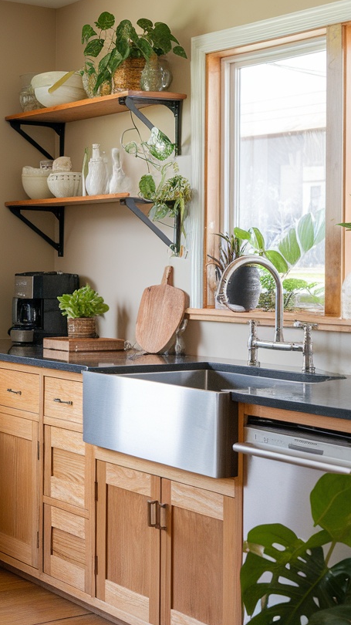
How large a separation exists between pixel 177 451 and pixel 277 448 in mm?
377

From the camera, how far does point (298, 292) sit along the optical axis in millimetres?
3440

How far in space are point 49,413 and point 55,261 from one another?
1404 millimetres

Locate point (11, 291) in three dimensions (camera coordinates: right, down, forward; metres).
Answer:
(-0.81, -0.10, 4.64)

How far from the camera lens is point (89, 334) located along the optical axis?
12.9 ft

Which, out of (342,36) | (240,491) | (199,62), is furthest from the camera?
(199,62)

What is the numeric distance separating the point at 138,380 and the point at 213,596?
0.69 metres

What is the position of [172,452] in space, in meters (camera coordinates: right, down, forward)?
(-0.01, 0.42, 2.81)

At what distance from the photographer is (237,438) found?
2680mm

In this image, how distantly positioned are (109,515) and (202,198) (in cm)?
132

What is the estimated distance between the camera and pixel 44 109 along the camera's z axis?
423cm

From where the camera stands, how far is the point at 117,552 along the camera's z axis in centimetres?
312

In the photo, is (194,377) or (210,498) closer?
(210,498)

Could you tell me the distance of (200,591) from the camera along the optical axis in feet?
9.13

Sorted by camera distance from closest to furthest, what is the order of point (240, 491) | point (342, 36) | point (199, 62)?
point (240, 491), point (342, 36), point (199, 62)

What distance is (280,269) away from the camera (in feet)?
11.4

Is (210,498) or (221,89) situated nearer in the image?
(210,498)

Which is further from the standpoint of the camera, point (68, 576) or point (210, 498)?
point (68, 576)

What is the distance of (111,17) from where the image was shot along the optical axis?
3.92 meters

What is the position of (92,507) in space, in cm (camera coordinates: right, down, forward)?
(-29, 68, 324)

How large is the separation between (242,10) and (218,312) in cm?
114

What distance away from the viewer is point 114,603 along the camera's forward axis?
3.14 m

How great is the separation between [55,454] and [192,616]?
0.91 meters
